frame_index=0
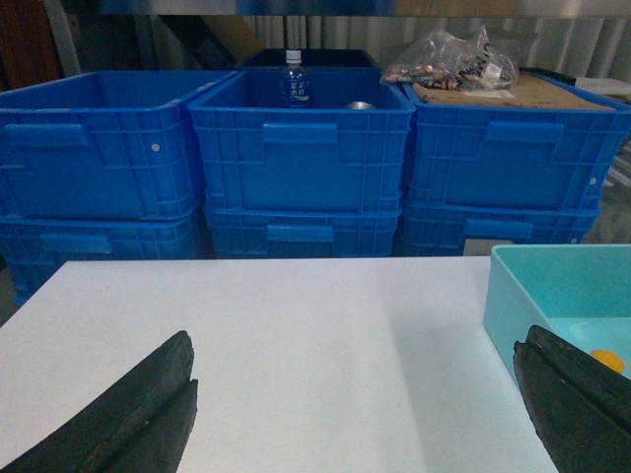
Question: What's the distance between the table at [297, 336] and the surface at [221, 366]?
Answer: Approx. 3.5 inches.

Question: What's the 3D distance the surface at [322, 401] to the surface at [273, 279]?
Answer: Approx. 8.3 inches.

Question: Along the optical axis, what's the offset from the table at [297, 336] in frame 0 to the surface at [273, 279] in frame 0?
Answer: Approx. 3.7 inches.

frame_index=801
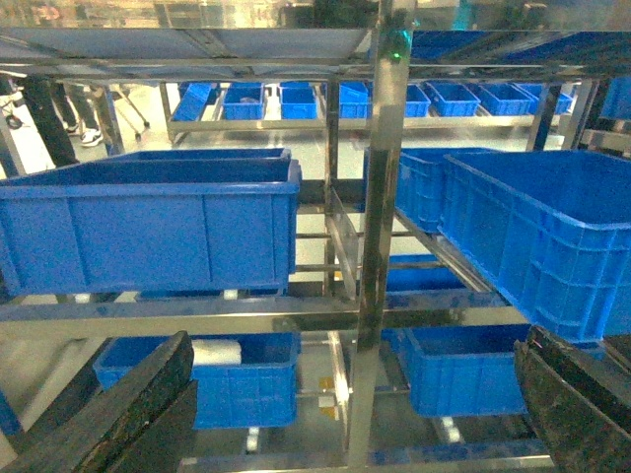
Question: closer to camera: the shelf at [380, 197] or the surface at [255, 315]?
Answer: The shelf at [380, 197].

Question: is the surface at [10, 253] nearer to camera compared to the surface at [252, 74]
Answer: Yes.

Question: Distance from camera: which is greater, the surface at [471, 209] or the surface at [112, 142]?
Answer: The surface at [112, 142].

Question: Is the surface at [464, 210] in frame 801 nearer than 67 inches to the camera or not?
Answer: Yes.

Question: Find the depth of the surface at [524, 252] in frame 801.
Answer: Approx. 21.6 inches.

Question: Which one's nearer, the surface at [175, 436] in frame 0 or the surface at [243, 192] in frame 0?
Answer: The surface at [175, 436] in frame 0.

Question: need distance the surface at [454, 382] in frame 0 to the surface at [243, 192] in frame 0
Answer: Approx. 15.4 inches.

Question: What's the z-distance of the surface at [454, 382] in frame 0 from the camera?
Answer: Approx. 15.7 inches.

